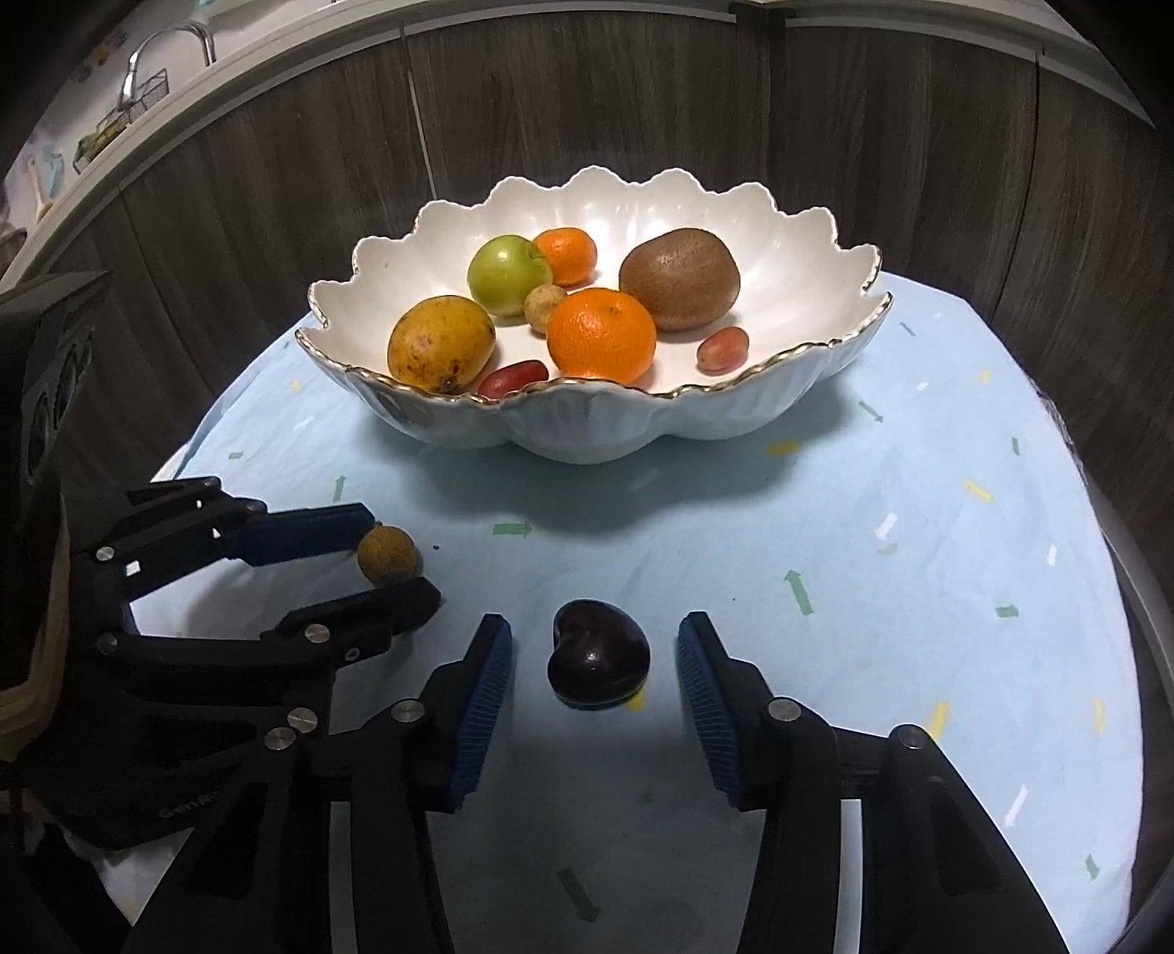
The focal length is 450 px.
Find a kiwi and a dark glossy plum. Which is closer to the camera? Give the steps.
Kiwi: at (682, 273), depth ≈ 19.0 cm
Dark glossy plum: at (596, 667), depth ≈ 10.6 cm
Compare the depths: 10.6 < 19.0
Closer: dark glossy plum
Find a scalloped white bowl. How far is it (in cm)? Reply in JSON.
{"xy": [805, 306], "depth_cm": 19.9}
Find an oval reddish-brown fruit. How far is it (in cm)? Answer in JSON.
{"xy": [727, 346], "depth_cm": 19.2}
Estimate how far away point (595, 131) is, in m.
0.397
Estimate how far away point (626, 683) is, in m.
0.107
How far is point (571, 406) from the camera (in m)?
0.106
